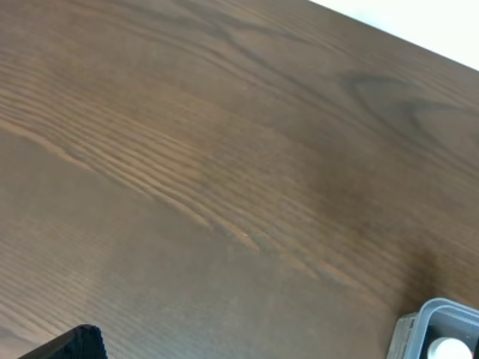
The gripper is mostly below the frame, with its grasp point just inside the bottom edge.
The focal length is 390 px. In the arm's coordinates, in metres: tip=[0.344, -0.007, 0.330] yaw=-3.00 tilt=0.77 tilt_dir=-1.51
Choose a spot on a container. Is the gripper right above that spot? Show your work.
Container: at (444, 318)
Where the gripper would land: (255, 333)
Gap right in the picture ≈ 0.168 m
Gap up in the picture ≈ 0.013 m
Picture right, in the arm's axes = (cos(yaw), sin(yaw)) = (cos(-3.00), sin(-3.00)) = (-0.990, -0.141)
Picture up, in the arm's axes = (-sin(yaw), cos(yaw)) = (0.141, -0.990)
Move = gap right × picture right + gap up × picture up = 0.168 × (-0.990, -0.141) + 0.013 × (0.141, -0.990) = (-0.164, -0.037) m
New position = tip + move = (0.344, -0.007) + (-0.164, -0.037) = (0.180, -0.044) m
Length of the move = √((-0.164)² + (-0.037)²) = 0.168 m
Lined up (within 0.02 m)? 0.168 ≥ 0.02, so no
